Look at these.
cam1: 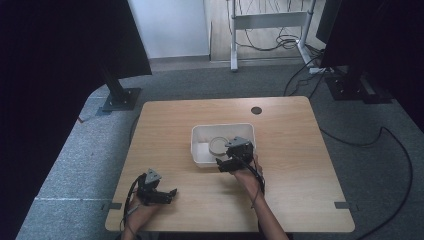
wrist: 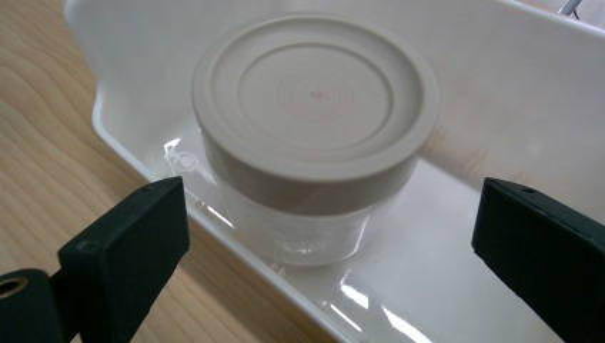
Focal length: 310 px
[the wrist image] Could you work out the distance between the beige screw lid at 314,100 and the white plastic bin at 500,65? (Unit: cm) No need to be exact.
10 centimetres

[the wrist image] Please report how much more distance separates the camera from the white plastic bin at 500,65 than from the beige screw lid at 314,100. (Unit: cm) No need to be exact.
4 centimetres

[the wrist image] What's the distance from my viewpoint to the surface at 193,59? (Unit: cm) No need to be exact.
18 centimetres

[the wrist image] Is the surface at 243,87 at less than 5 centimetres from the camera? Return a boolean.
false

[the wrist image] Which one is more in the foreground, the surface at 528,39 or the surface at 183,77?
the surface at 528,39

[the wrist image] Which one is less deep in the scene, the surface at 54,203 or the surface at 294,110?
the surface at 294,110

